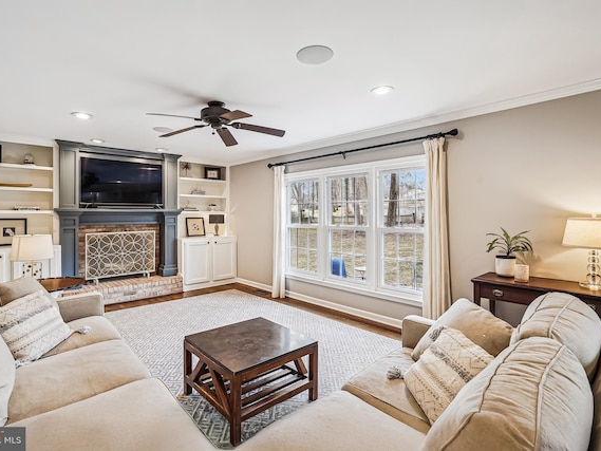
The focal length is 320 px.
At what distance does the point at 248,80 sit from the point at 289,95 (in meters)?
0.45

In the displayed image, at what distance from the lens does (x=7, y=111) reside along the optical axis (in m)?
3.27

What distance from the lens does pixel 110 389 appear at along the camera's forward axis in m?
1.65

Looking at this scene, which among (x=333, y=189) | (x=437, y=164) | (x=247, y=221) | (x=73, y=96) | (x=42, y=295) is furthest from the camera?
(x=247, y=221)

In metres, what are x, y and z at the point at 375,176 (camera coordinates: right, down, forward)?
(0.96, -0.62, 4.18)

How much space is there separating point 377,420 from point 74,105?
365 cm

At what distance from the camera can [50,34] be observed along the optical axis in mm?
1884

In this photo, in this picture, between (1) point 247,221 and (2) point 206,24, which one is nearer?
(2) point 206,24

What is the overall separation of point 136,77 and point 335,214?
3057 mm

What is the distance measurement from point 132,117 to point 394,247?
3418 millimetres

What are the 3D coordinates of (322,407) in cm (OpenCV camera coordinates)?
(10, 86, 154)

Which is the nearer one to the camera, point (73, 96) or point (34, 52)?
point (34, 52)

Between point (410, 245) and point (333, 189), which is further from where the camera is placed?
point (333, 189)

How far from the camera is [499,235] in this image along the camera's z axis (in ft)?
10.5

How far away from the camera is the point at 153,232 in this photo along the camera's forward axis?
224 inches

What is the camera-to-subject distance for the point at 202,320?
4122 mm

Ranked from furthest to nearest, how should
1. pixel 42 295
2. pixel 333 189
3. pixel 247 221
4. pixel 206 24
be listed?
pixel 247 221, pixel 333 189, pixel 42 295, pixel 206 24

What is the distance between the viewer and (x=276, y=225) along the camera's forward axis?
5341mm

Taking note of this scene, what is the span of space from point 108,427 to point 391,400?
4.14 ft

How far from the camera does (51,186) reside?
4.74m

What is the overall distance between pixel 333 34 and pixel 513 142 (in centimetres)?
216

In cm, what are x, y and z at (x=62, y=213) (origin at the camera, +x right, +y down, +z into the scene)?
(-350, -17, 466)

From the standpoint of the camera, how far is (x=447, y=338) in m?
1.73
